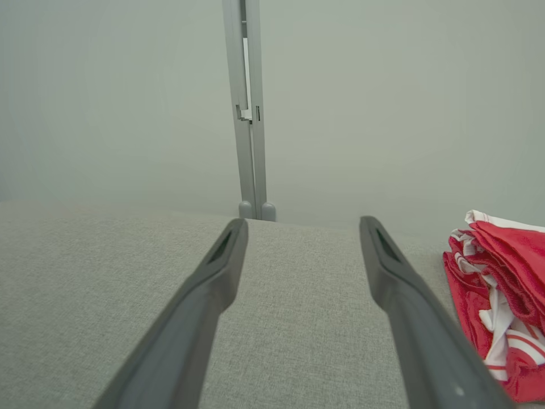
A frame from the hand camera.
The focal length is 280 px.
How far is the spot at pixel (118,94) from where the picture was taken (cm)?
around 75.4cm
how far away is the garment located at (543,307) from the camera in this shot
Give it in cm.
around 19.6cm
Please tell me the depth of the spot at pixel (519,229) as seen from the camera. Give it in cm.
around 28.7cm
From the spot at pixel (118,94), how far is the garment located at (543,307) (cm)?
around 90.3cm
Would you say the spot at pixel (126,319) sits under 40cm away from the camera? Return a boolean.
true
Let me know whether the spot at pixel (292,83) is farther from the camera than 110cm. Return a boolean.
false
